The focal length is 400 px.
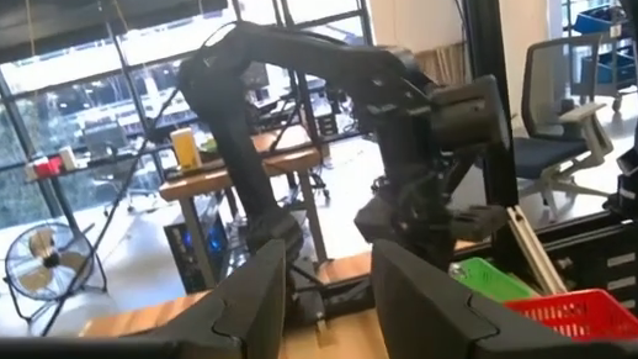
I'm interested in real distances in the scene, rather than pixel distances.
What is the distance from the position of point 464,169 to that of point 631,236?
30.5cm

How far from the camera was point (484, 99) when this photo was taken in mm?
404

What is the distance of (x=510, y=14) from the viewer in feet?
12.613

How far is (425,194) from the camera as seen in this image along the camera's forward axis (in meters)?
0.433

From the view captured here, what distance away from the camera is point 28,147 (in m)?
4.071

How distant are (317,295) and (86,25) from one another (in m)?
4.413

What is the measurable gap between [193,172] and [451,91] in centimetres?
170.5

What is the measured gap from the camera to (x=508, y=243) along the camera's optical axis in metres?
0.615

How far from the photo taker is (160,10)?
3.982 m

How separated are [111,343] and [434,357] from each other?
5.5 centimetres

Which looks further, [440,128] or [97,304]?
[97,304]

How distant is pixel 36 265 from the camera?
2.809 m

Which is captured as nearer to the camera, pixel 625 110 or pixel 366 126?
pixel 366 126

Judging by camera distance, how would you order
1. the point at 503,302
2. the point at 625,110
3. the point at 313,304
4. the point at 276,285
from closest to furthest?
the point at 276,285 → the point at 503,302 → the point at 313,304 → the point at 625,110

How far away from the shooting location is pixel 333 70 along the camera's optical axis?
1.473 feet

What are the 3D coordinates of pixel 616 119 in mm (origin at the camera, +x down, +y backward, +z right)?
(-525, -3593, 2588)

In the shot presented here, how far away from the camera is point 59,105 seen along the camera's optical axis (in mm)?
4057

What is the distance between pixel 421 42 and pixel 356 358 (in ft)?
14.222

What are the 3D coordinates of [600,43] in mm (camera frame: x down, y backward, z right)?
(-895, -2729, 1857)

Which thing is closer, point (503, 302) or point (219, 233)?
point (503, 302)

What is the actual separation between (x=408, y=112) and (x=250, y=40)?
21.1 centimetres

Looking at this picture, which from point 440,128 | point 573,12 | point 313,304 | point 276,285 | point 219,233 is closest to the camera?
point 276,285

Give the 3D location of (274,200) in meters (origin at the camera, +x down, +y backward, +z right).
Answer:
(0.031, -0.583, -0.067)
